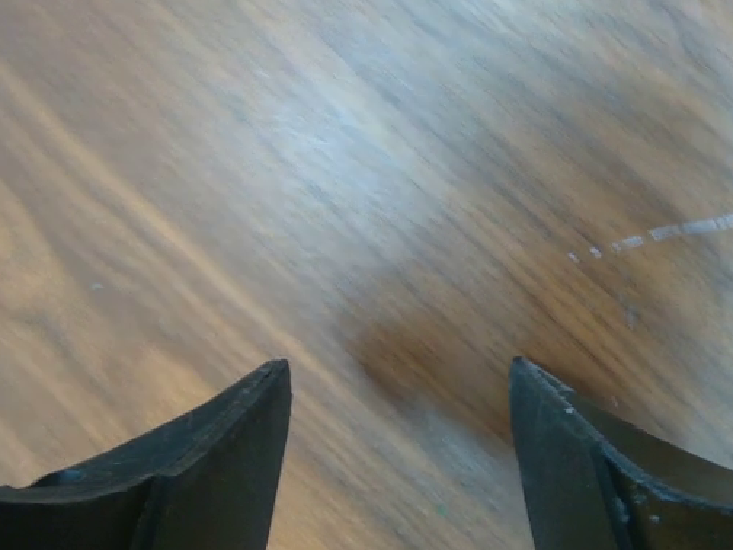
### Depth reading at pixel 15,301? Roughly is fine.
Approximately 9 inches

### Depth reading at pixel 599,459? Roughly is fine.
Approximately 3 inches

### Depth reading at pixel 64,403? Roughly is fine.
Approximately 9 inches

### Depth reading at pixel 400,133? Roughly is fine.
Approximately 6 inches

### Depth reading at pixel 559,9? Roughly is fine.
Approximately 5 inches

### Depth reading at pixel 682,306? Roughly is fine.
Approximately 5 inches

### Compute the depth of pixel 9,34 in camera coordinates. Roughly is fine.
Approximately 8 inches

